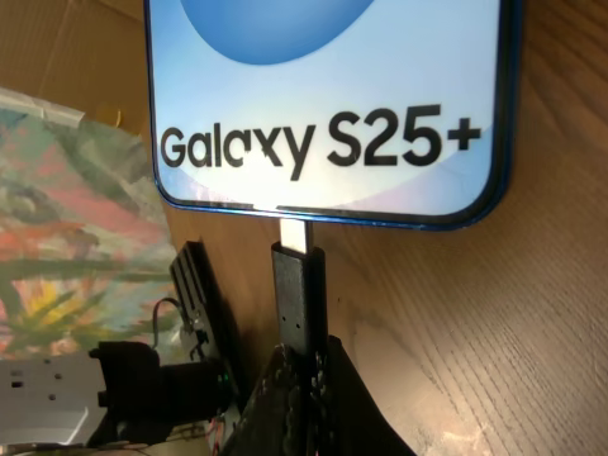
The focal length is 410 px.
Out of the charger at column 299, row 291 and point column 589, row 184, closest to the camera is the charger at column 299, row 291.
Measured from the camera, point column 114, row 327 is 1302 mm away.
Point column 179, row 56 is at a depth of 93 mm.
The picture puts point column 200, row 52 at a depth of 88 mm.
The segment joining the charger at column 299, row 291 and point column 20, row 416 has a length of 323 mm.
